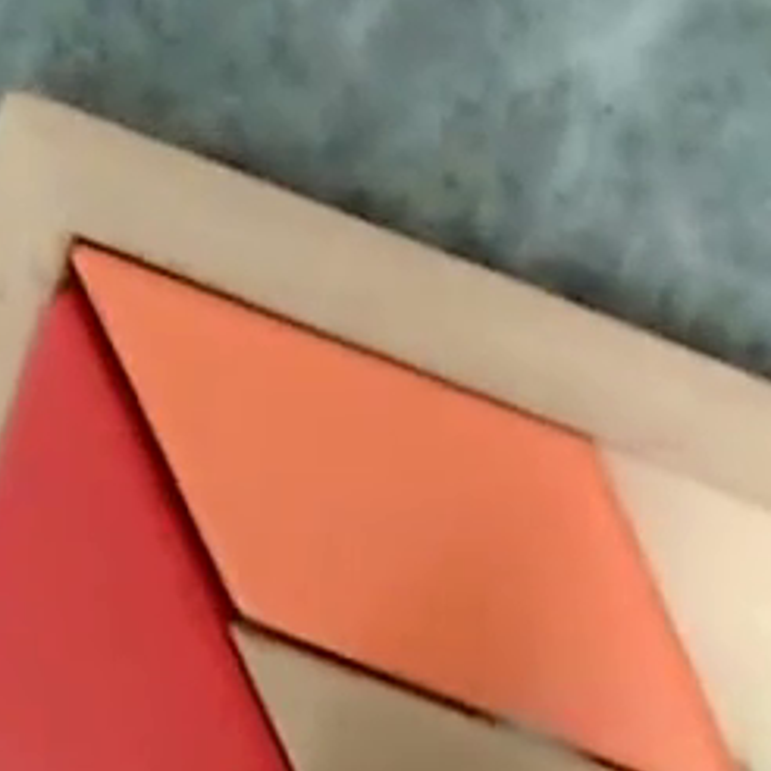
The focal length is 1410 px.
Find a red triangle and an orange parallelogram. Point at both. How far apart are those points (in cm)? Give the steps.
Red triangle: pixel (42, 741), depth ≈ 12.7 cm
Orange parallelogram: pixel (418, 537), depth ≈ 12.0 cm
Difference across the image ≈ 3.8 cm
Depth difference = 12.7 - 12.0 = 0.7 cm
Total distance = sqrt(difference across the image^2 + depth difference^2) = sqrt(3.8^2 + 0.7^2) = 3.9 cm
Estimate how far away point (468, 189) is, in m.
0.120
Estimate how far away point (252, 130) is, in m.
0.121
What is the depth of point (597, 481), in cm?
11.8
